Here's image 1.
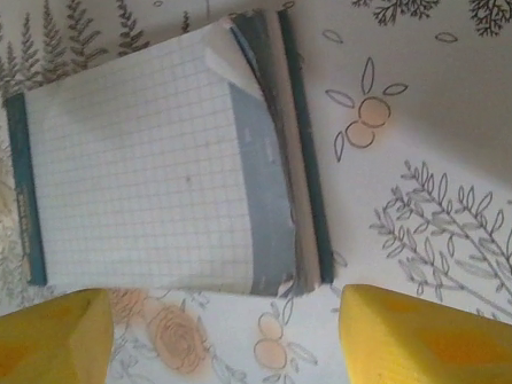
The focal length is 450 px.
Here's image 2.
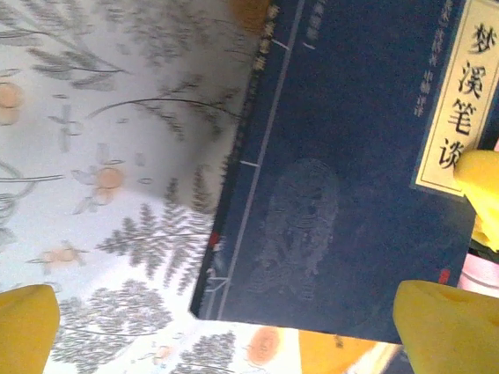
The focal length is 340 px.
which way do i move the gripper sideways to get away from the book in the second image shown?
left
